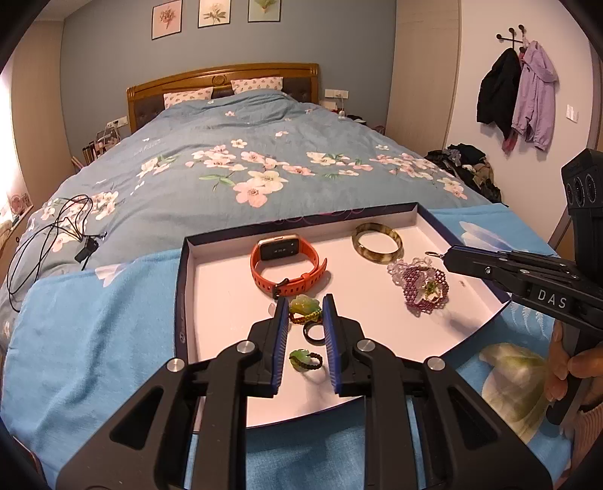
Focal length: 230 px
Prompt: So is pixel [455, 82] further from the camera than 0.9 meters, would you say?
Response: yes

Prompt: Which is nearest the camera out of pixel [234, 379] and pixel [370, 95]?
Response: pixel [234, 379]

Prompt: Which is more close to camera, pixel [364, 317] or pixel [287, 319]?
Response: pixel [287, 319]

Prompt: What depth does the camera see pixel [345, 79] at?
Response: 1.88 meters

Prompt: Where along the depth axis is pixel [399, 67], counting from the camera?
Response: 1.75 meters

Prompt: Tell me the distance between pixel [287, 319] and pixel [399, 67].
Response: 2.68 meters

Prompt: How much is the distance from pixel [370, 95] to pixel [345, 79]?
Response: 0.34 meters

